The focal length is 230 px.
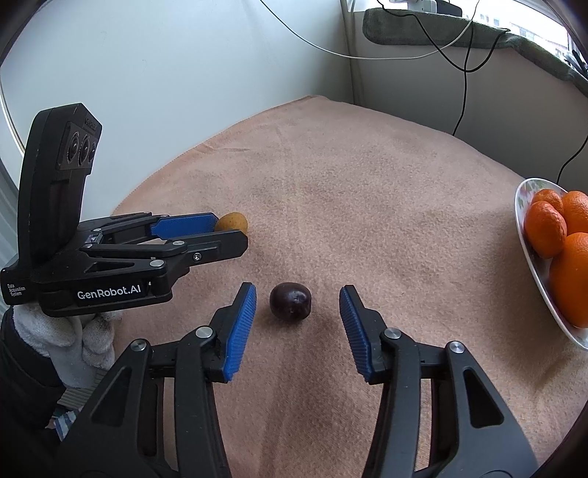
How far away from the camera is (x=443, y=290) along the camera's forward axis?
12.4 cm

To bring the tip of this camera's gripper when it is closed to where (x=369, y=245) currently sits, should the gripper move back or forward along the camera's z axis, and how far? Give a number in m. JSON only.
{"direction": "forward", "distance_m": 0.031}

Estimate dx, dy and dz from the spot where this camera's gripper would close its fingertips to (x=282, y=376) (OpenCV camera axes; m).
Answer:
(-0.009, 0.046, -0.019)

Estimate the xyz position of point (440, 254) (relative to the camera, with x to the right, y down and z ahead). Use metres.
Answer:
(0.107, 0.017, 0.142)

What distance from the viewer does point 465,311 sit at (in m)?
0.110

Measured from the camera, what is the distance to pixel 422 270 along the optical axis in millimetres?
138

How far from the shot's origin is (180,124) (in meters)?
0.281

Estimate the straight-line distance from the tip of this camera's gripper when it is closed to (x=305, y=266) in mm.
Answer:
31

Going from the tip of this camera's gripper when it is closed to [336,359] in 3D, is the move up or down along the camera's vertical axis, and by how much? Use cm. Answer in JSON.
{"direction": "down", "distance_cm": 3.5}

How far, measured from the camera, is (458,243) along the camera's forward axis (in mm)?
143

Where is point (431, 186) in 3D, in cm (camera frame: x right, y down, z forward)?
(13.2, -4.4, 18.8)

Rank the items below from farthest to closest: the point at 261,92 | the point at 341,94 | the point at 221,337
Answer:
1. the point at 341,94
2. the point at 261,92
3. the point at 221,337

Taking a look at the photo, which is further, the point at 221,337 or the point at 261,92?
the point at 261,92

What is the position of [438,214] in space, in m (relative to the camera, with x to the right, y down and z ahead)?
(0.119, -0.015, 0.162)

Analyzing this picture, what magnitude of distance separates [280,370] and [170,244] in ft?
0.311

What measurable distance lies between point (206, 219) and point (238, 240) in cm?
4.4

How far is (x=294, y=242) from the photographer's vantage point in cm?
17.3

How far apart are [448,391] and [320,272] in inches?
4.44

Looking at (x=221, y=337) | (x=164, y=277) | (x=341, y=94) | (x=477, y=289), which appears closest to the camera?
(x=221, y=337)

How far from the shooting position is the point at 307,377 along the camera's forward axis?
0.107 meters

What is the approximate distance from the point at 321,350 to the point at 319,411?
37 mm

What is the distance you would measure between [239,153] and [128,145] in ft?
0.549

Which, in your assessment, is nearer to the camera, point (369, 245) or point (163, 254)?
point (163, 254)

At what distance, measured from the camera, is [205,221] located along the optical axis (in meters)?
0.173

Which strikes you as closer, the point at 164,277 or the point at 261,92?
the point at 164,277

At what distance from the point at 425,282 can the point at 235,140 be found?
1.018 ft

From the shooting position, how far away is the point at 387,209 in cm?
17.9
